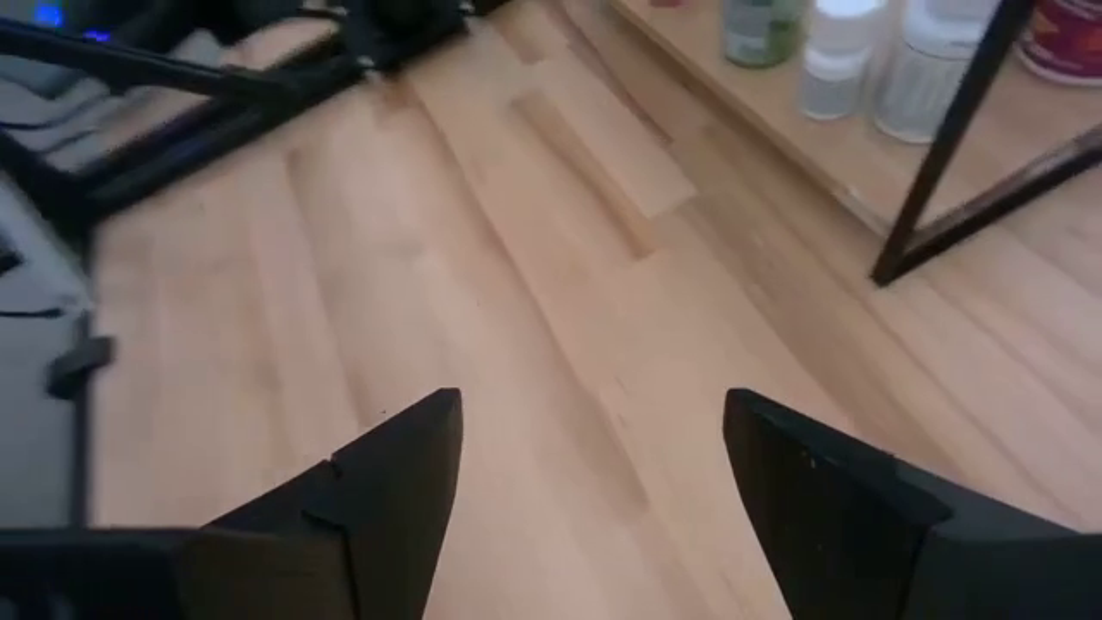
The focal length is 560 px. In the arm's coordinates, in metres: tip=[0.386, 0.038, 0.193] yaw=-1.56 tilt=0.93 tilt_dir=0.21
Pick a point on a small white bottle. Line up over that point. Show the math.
Small white bottle: pixel (832, 40)
Spot straight below the gripper: (674, 554)
Error right in the picture ≈ 0.117 m
Error up in the picture ≈ 0.232 m
Picture right, in the arm's axes = (cos(yaw), sin(yaw)) = (cos(-1.56), sin(-1.56)) = (0.011, -1.000)
Picture up, in the arm's axes = (-sin(yaw), cos(yaw)) = (1.000, 0.011)
Move = error right × picture right + error up × picture up = 0.117 × (0.011, -1.000) + 0.232 × (1.000, 0.011) = (0.233, -0.114) m
Target = tip + move = (0.386, 0.038) + (0.233, -0.114) = (0.619, -0.076) m
Length of the move = √(0.233² + (-0.114)²) = 0.259 m
Lined up to begin with (within 0.02 m)? 0.259 ≥ 0.02, so no
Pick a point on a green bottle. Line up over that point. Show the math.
Green bottle: pixel (748, 42)
Spot straight below the gripper: (674, 554)
Error right in the picture ≈ 0.085 m
Error up in the picture ≈ 0.287 m
Picture right, in the arm's axes = (cos(yaw), sin(yaw)) = (cos(-1.56), sin(-1.56)) = (0.011, -1.000)
Picture up, in the arm's axes = (-sin(yaw), cos(yaw)) = (1.000, 0.011)
Move = error right × picture right + error up × picture up = 0.085 × (0.011, -1.000) + 0.287 × (1.000, 0.011) = (0.288, -0.082) m
Target = tip + move = (0.386, 0.038) + (0.288, -0.082) = (0.674, -0.044) m
Length of the move = √(0.288² + (-0.082)²) = 0.299 m
Lined up to begin with (within 0.02 m)? 0.299 ≥ 0.02, so no
